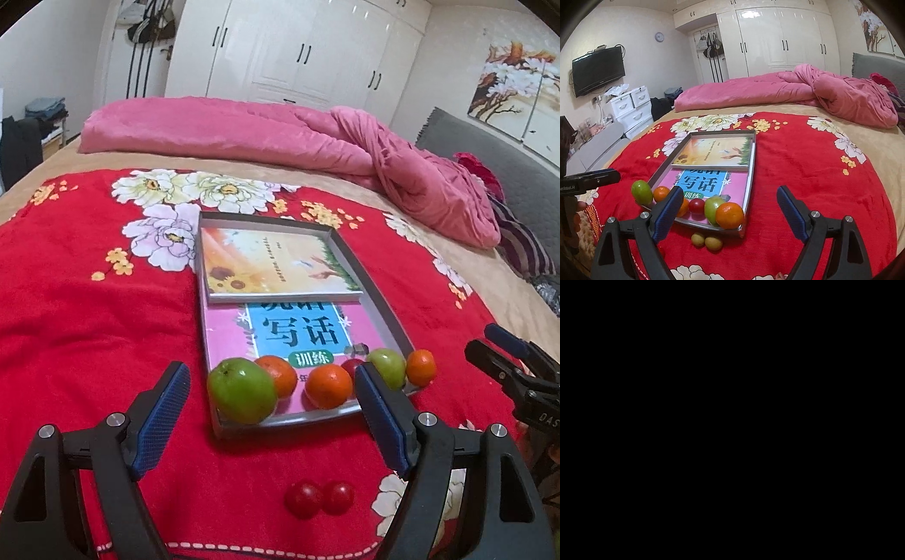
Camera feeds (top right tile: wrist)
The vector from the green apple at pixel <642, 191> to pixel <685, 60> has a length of 328 centimeters.
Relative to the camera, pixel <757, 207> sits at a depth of 21 centimeters.
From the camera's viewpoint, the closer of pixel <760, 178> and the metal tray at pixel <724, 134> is pixel <760, 178>.
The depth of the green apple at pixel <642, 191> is 20 centimeters.
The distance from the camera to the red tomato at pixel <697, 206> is 20 centimeters.
